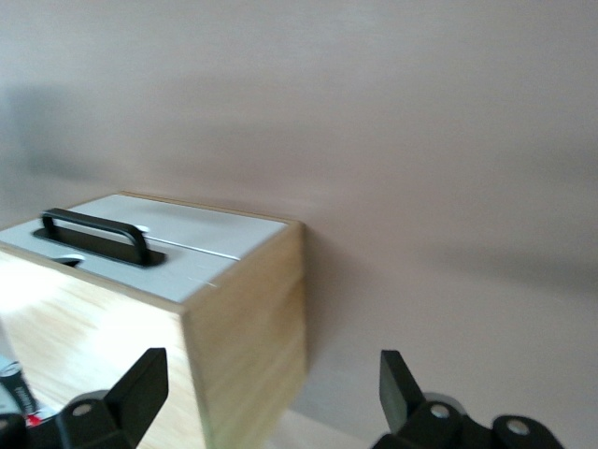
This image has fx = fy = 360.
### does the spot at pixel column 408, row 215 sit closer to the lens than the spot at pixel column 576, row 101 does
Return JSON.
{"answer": false}

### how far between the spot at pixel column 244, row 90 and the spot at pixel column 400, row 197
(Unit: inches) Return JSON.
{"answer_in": 8.4}

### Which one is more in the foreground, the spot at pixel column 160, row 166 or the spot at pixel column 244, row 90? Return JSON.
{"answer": "spot at pixel column 244, row 90"}

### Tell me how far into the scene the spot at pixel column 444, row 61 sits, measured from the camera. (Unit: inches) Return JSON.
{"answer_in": 12.3}

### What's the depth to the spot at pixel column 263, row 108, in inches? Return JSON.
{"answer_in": 16.2}

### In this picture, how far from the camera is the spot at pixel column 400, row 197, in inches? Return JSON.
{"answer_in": 14.8}

